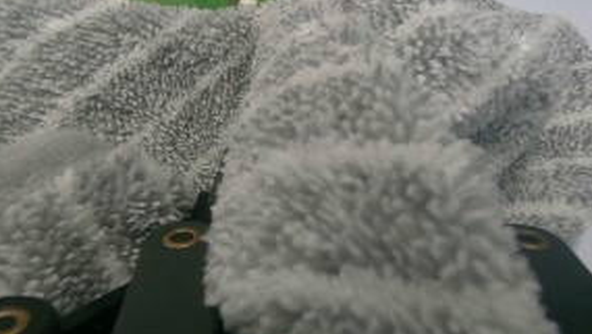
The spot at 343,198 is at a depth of 7 cm.
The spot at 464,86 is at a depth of 10 cm.
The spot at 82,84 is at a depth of 11 cm.
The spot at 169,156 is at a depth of 11 cm.
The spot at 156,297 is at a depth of 7 cm.
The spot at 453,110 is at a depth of 10 cm.
